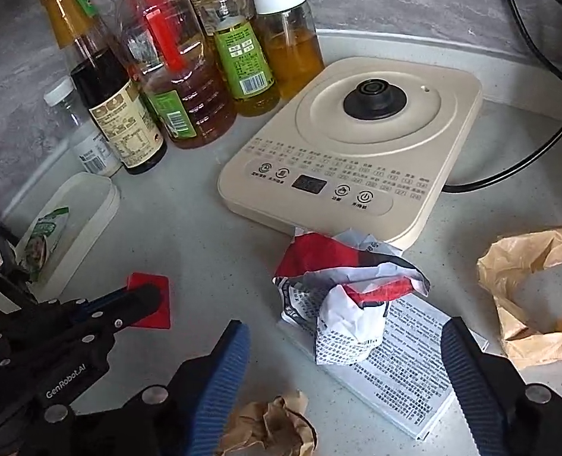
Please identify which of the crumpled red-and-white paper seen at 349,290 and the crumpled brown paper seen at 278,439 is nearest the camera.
crumpled red-and-white paper
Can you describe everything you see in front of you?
I see a grey counter with a beige electric base that has a row of control buttons, and several bottles of dark and amber liquid standing near the wall. In front of the base, a crumpled red-and-white printed paper rests on a flat printed piece, with crumpled brown paper lying nearby. My black gripper is at the bottom of the view, and there is a pale tray on the left.
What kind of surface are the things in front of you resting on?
A grey countertop
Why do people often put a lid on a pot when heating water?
A lid keeps the heat in, so the water boils faster.
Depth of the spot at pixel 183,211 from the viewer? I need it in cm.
33.3
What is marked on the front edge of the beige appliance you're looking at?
Button icons and small printed characters
